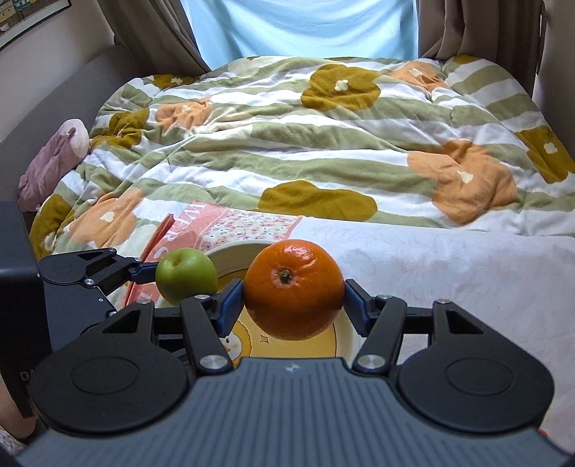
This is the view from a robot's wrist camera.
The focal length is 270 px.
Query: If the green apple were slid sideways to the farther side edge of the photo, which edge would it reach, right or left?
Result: right
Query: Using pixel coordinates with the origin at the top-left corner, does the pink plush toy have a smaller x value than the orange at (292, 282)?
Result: yes
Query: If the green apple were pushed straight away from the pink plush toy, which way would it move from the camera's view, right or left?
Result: right
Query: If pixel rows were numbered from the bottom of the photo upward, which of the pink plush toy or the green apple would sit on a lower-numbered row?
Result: the green apple
